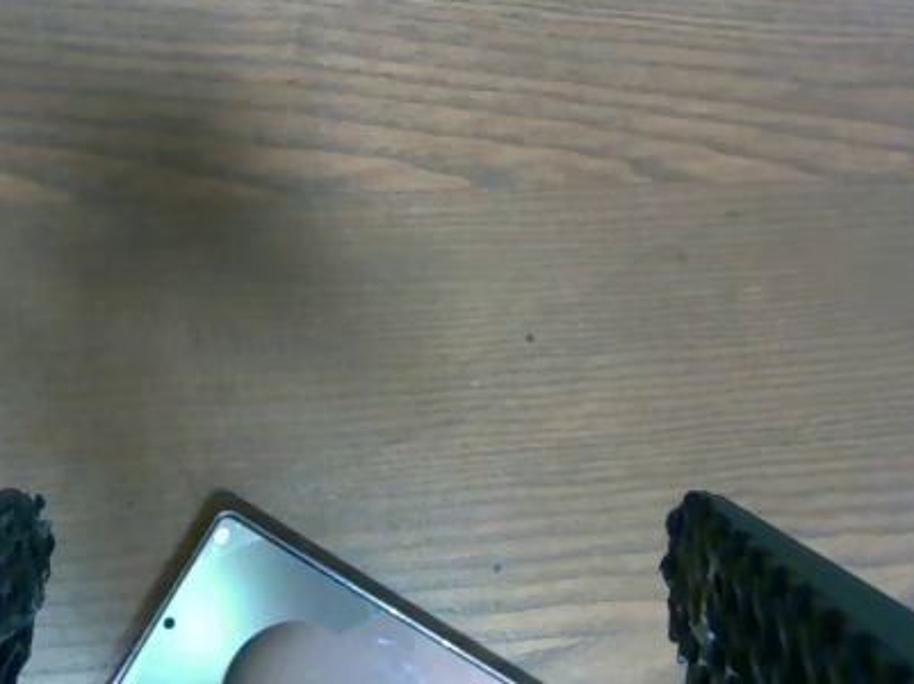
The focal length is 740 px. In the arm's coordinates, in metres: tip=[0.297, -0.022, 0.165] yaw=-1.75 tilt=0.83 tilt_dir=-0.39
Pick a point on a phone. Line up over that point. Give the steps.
Phone: at (276, 616)
Where the gripper would land: (252, 540)
Gap right in the picture ≈ 0.009 m
Gap up in the picture ≈ -0.024 m
Picture right, in the arm's axes = (cos(yaw), sin(yaw)) = (cos(-1.75), sin(-1.75)) = (-0.178, -0.984)
Picture up, in the arm's axes = (-sin(yaw), cos(yaw)) = (0.984, -0.178)
Move = gap right × picture right + gap up × picture up = 0.009 × (-0.178, -0.984) + (-0.024) × (0.984, -0.178) = (-0.025, -0.005) m
New position = tip + move = (0.297, -0.022) + (-0.025, -0.005) = (0.272, -0.027) m
Distance to move = √((-0.025)² + (-0.005)²) = 0.025 m
Lined up to begin with (within 0.02 m)? 0.025 ≥ 0.02, so no
